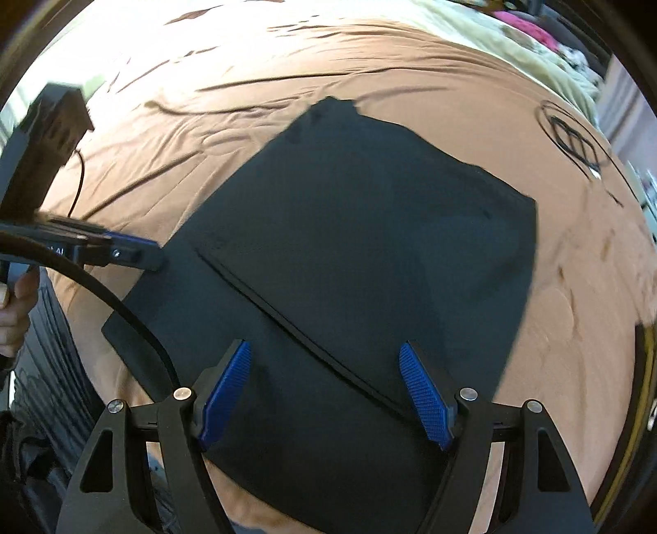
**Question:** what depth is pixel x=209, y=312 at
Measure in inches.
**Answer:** 6.6 inches

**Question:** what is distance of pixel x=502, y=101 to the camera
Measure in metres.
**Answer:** 0.316 metres

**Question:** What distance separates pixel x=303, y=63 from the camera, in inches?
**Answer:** 14.5 inches

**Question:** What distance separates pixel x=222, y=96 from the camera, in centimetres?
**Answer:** 30.8 centimetres

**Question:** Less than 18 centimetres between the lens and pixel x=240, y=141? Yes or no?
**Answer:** No

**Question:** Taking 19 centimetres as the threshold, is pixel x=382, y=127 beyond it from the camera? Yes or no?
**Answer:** Yes

